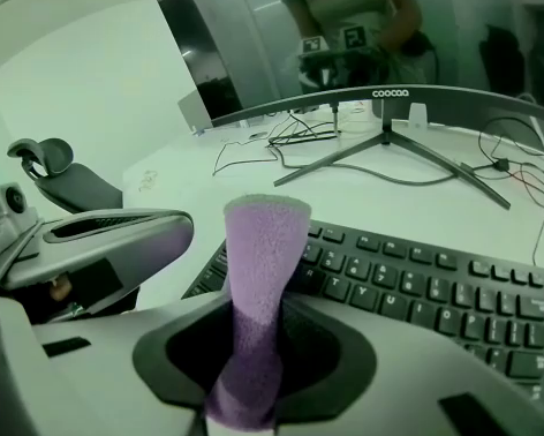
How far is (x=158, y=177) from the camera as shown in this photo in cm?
54.0

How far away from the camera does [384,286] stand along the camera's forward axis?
0.103 metres

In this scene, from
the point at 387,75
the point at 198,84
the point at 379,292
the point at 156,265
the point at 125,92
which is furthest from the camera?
the point at 125,92

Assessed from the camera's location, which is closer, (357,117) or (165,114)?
(357,117)

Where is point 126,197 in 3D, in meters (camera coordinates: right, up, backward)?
(-0.521, 0.066, -0.500)

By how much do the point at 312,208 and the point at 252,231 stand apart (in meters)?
0.134

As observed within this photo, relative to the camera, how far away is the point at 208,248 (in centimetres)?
21.5

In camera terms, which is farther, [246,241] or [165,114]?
[165,114]

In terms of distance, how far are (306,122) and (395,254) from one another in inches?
19.22

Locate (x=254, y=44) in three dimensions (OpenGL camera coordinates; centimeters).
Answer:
(-2.0, 23.7, -17.3)

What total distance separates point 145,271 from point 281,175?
0.256 metres

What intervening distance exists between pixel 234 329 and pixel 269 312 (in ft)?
0.076

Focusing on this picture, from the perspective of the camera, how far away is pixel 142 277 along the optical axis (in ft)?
0.243

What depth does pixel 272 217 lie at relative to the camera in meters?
0.104

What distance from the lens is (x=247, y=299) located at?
9.1cm

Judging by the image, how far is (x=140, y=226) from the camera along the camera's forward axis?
0.251ft

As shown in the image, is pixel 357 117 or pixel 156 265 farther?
pixel 357 117

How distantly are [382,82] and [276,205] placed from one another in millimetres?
206

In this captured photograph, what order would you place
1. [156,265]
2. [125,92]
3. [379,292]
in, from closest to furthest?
1. [156,265]
2. [379,292]
3. [125,92]

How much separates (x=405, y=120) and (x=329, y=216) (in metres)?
0.343

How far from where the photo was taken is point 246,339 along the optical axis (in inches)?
3.40

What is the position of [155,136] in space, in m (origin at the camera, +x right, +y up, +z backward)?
(-1.270, 0.880, -1.534)

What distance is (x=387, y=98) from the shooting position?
0.539ft
